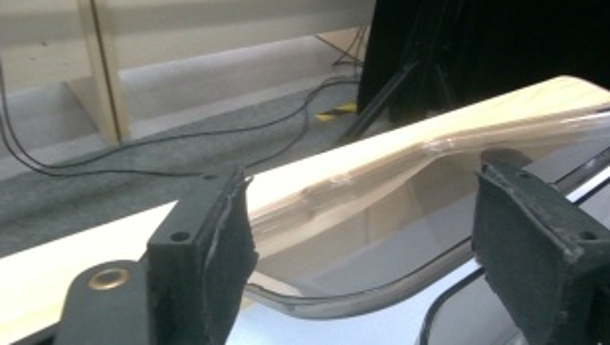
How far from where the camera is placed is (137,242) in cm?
24.2

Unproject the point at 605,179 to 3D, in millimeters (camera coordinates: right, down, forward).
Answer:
(110, 3, 153)

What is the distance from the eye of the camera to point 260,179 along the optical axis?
0.303m

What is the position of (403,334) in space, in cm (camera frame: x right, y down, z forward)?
(4.4, 7.2, 18.9)

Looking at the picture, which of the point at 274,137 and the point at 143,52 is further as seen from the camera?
the point at 274,137

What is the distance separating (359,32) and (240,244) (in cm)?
186.8

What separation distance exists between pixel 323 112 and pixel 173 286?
163.1cm

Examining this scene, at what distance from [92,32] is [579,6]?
1300 millimetres

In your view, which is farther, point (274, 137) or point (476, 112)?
point (274, 137)

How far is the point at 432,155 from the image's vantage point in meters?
0.349

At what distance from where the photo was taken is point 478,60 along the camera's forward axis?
4.682 feet

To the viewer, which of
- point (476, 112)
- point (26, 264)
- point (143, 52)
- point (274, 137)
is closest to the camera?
point (26, 264)

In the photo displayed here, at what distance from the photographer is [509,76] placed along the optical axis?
135.6 cm

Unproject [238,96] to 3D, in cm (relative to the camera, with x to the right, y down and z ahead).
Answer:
(-25.9, -29.9, 169.5)

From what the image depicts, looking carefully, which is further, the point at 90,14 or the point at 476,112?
the point at 90,14

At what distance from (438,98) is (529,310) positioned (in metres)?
1.437

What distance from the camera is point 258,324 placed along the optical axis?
0.186 metres

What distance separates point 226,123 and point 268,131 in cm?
15.1

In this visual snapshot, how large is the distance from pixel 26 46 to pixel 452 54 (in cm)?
120.4

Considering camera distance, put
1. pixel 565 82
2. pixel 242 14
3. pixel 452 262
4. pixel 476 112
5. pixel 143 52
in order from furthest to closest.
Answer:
pixel 242 14 → pixel 143 52 → pixel 565 82 → pixel 476 112 → pixel 452 262

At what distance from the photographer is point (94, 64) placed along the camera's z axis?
1.181m

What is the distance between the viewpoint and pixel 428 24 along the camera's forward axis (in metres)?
1.300

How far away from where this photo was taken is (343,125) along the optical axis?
5.304 feet
